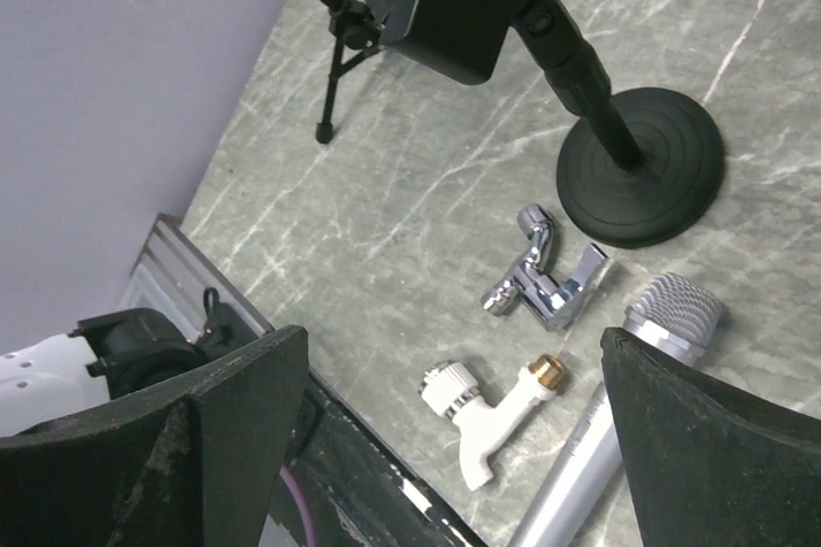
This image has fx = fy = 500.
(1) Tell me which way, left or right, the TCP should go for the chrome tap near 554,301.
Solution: I'm going with right.
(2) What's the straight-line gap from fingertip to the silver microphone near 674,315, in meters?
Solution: It's 0.171 meters.
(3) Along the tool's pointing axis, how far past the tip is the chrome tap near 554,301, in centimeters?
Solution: About 11.4 centimeters along the axis.
